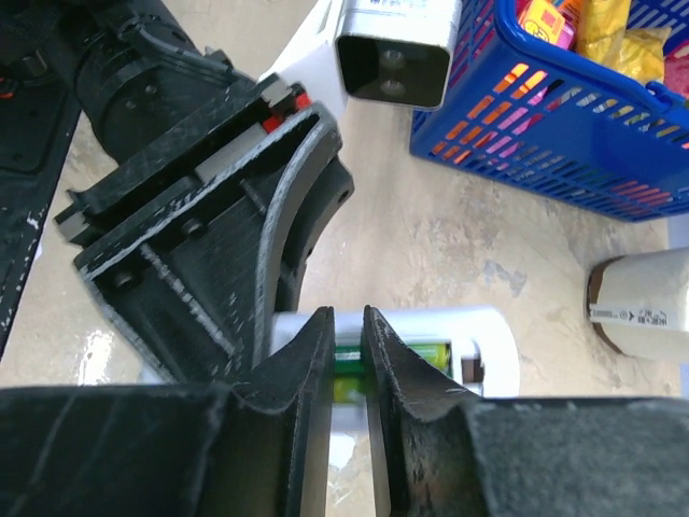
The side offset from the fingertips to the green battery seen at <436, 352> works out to 2.9 centimeters to the right.
